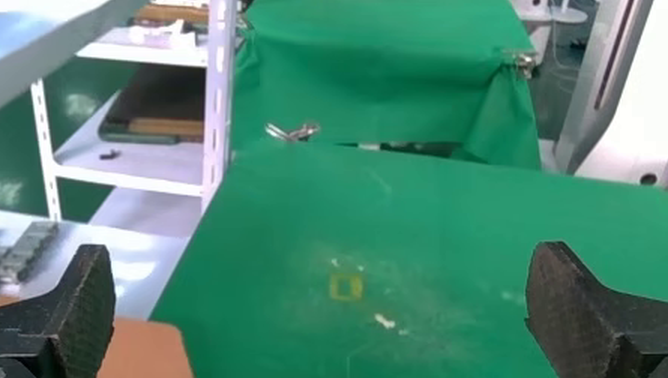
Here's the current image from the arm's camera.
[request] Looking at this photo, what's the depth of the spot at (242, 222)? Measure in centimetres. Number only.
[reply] 68.1
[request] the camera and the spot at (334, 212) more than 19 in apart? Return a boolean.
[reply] true
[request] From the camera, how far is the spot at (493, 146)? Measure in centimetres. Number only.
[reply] 130.8
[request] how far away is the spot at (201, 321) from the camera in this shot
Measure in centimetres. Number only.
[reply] 54.6
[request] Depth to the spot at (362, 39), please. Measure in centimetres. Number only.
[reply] 126.8
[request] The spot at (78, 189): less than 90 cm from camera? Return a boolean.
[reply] false
